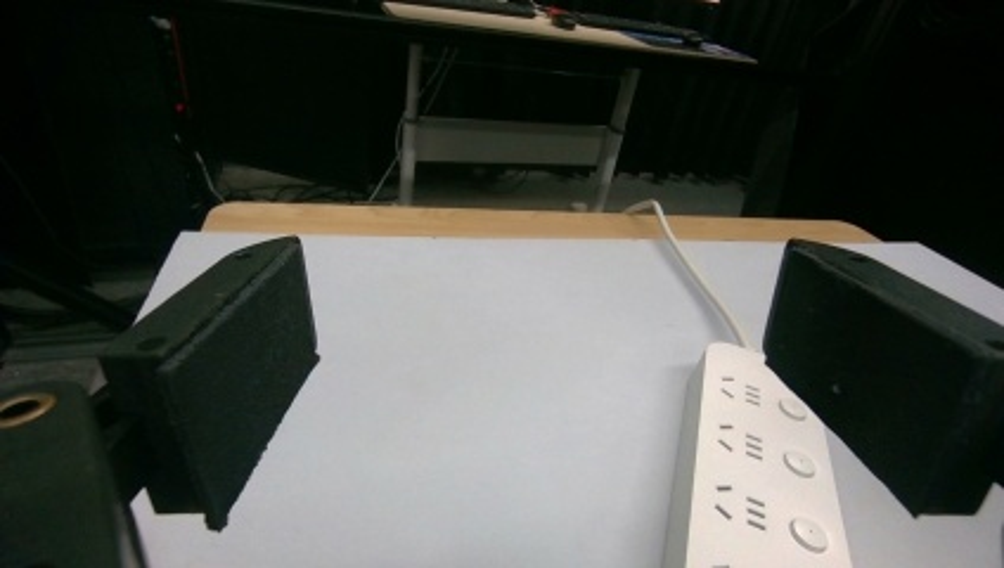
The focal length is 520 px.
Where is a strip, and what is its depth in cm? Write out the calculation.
Position in the image: (758, 472)
Opposite edges: (678, 455), (827, 455)
Size in the image = 827 - 678 = 149 px
True size ≈ 7.7 cm
Distance from the camera = focal length * true size / size in the image = 520 * 7.7 / 149 = 26.9 cm
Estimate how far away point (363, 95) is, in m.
1.749
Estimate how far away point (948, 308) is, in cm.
6.9
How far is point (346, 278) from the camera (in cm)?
39.5
